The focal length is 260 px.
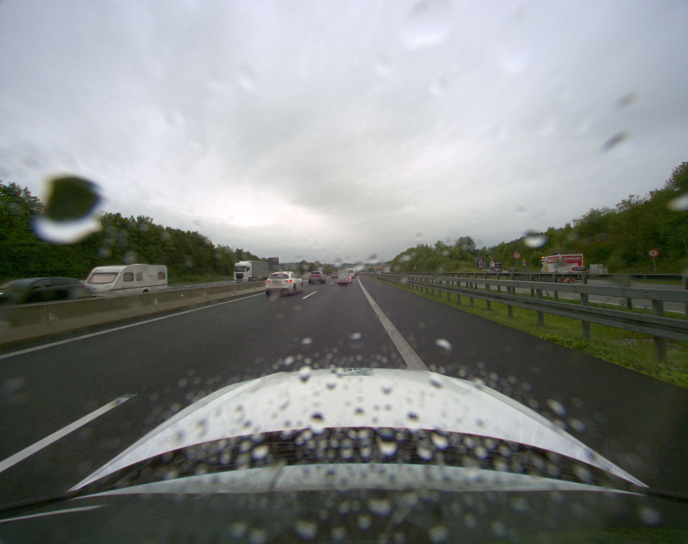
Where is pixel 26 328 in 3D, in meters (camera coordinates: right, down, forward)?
(-7.71, 1.37, 6.15)

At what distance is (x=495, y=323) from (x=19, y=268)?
43481mm

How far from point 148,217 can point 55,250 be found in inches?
878

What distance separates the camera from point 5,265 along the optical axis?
84.7ft

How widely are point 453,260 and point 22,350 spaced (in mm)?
64861

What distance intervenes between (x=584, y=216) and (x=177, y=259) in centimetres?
8922

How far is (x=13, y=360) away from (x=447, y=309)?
452 inches

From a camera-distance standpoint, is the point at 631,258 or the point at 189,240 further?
the point at 189,240

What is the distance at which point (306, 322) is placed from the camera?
7936mm

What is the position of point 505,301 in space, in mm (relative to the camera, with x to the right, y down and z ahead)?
(4831, 936, 7919)

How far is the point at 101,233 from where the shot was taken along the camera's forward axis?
3812 cm

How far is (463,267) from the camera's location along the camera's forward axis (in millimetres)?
53031

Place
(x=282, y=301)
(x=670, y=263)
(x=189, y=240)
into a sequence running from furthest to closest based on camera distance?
(x=189, y=240), (x=670, y=263), (x=282, y=301)

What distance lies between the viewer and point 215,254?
74262mm

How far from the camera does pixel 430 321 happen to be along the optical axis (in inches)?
303

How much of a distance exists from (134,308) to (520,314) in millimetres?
13662

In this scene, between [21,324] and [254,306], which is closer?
[21,324]

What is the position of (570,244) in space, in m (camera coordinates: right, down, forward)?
(53.74, -6.21, 62.38)

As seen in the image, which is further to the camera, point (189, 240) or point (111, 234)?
point (189, 240)

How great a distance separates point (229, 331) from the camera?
681 centimetres

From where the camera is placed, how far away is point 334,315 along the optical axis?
9049mm

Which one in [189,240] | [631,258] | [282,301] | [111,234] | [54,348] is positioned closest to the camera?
[54,348]

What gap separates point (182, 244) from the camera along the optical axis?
193ft
